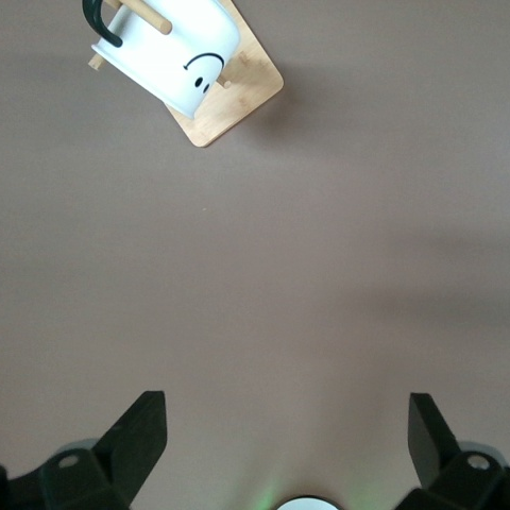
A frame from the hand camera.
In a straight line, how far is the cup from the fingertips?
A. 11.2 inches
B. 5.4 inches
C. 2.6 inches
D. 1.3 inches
A. 11.2 inches
